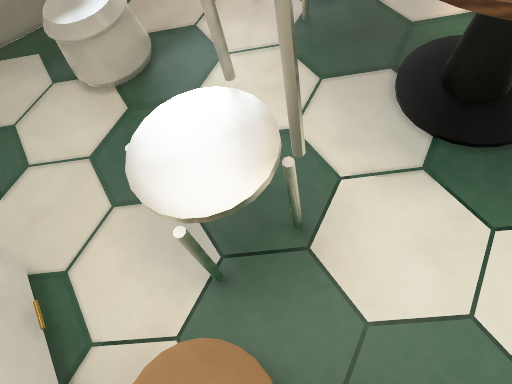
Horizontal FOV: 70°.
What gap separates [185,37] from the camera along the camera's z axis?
1.974 m

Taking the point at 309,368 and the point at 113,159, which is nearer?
the point at 309,368

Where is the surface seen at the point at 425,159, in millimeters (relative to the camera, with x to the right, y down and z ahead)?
(648, -124, 1402)

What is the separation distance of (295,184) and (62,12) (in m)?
1.381

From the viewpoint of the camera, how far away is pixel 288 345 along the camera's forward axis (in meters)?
1.158

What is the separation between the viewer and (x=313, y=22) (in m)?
1.866

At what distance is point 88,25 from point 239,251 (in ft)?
3.908

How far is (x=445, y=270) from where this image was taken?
3.904 ft

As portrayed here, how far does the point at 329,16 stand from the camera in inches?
73.55

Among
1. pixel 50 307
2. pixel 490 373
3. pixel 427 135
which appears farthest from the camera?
pixel 427 135

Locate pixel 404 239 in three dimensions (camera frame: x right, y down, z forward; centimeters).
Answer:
(51.1, 16.3, 126.0)

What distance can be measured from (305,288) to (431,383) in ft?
1.456

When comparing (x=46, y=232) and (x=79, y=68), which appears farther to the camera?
(x=79, y=68)

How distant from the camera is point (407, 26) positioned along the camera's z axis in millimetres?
1745

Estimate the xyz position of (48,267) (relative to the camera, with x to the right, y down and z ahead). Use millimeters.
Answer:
(-812, 295, 1433)

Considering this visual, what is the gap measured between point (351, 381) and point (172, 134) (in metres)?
0.890

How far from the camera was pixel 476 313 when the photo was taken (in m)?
1.116

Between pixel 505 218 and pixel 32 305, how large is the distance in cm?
161.5

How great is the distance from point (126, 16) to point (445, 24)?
1.496 meters

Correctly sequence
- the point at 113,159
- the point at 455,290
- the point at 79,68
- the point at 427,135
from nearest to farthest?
the point at 455,290 → the point at 427,135 → the point at 113,159 → the point at 79,68

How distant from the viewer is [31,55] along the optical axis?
2.122 meters

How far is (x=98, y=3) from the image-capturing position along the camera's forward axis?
1630 mm

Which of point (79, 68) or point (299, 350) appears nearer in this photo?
point (299, 350)
